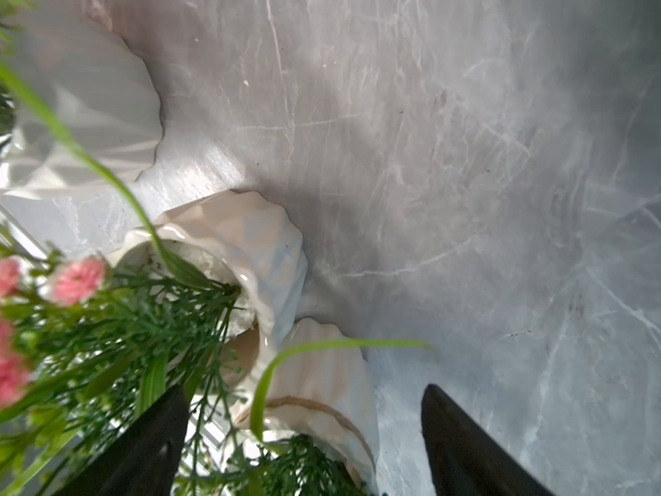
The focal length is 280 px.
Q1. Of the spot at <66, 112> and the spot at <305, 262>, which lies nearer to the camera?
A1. spot at <66, 112>

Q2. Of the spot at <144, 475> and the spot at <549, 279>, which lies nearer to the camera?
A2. spot at <144, 475>

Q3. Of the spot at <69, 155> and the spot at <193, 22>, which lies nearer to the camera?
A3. spot at <69, 155>

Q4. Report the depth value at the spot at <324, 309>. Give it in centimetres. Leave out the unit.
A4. 20.2

